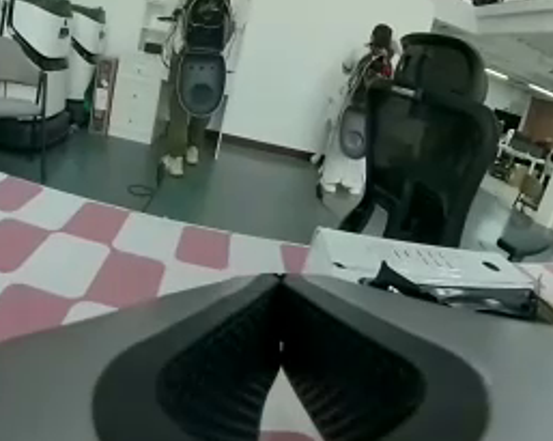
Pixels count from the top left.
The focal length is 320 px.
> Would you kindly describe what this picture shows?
A dark gripper points over a table with a pink and white checked covering, with a white box-like item on it and an office chair and people standing near equipment in the room behind.
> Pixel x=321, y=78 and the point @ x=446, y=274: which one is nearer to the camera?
point @ x=446, y=274
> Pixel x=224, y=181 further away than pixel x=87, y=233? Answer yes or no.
yes
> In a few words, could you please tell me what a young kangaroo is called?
A joey
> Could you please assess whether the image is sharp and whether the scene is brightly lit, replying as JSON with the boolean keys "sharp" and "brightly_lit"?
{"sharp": false, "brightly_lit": true}
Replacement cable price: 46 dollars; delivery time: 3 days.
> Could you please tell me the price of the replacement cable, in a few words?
46 dollars
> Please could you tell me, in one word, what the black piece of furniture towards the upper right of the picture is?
Chair
